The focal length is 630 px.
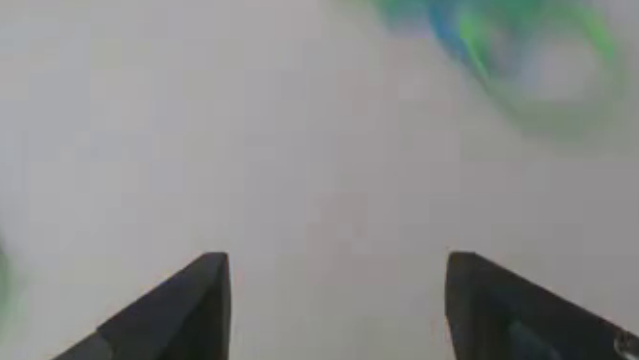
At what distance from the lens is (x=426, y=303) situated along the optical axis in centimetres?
23.7

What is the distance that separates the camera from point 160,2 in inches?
10.05

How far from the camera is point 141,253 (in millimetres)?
232

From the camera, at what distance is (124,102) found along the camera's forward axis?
0.802 ft

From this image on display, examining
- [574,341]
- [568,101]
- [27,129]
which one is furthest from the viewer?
[568,101]

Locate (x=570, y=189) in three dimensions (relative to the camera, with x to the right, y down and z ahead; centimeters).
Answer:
(9.8, 0.4, 25.1)

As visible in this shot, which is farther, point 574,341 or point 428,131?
point 428,131

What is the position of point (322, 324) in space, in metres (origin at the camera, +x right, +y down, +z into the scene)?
(0.001, 0.053, 0.232)

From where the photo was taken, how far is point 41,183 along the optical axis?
0.235m

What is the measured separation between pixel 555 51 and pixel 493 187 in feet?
0.214

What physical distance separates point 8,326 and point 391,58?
18.1 centimetres

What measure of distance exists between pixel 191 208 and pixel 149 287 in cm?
3.3

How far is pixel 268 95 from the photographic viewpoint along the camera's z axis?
0.250 meters

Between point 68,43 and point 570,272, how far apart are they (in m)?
0.218

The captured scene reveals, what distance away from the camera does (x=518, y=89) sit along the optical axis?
10.16 inches

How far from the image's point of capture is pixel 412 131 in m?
0.251

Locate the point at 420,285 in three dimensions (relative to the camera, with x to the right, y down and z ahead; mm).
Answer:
(38, 40, 238)

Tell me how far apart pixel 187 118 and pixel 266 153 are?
1.36 inches

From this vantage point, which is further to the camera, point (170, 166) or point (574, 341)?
point (170, 166)

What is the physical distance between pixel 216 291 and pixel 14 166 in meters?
0.180

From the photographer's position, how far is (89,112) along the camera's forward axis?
0.795ft

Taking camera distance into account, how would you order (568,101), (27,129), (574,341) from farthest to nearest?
(568,101)
(27,129)
(574,341)
